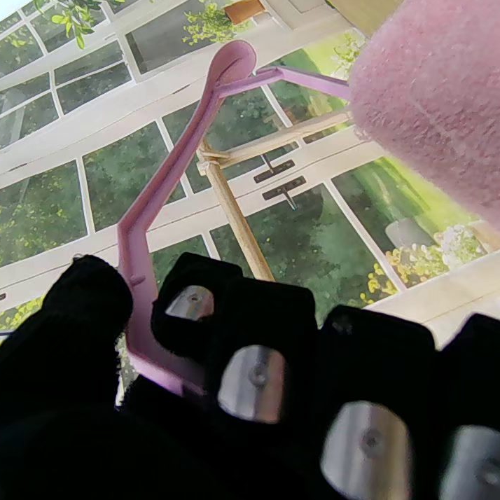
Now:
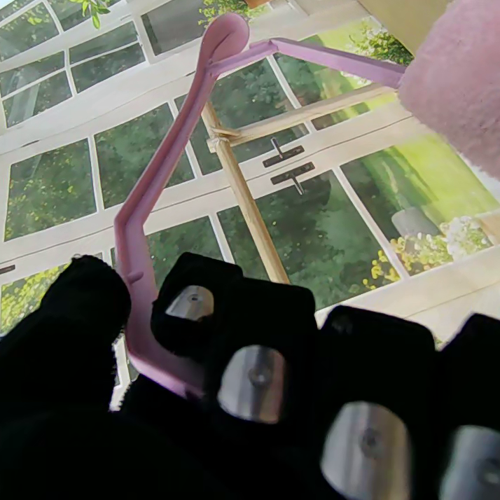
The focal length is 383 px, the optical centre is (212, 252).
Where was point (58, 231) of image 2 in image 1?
[49, 256]
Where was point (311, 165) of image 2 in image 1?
[302, 179]
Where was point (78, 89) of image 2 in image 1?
[65, 111]
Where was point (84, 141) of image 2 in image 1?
[72, 163]
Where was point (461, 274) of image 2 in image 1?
[458, 284]
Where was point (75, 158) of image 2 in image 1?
[63, 181]
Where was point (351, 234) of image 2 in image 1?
[346, 248]
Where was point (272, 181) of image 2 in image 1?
[263, 196]
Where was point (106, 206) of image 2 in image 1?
[97, 228]
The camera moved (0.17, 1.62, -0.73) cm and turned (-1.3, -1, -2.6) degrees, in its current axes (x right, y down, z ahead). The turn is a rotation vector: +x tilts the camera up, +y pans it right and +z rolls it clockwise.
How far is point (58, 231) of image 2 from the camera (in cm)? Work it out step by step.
Match in image 1: (49, 256)
Lens distortion: small
Without the rotation = (49, 256) rotated by (1.3, 1, 2.6) degrees = (57, 240)
Parallax in y = 240 - 231 = 9 px, too small to triangulate
Estimated depth ≈ 68.7 cm
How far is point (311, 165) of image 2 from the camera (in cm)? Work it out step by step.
Match in image 1: (302, 179)
Lens distortion: small
Without the rotation = (302, 179) rotated by (1.3, 1, 2.6) degrees = (313, 174)
Parallax in y = 174 - 165 = 9 px, too small to triangulate
Estimated depth ≈ 65.9 cm
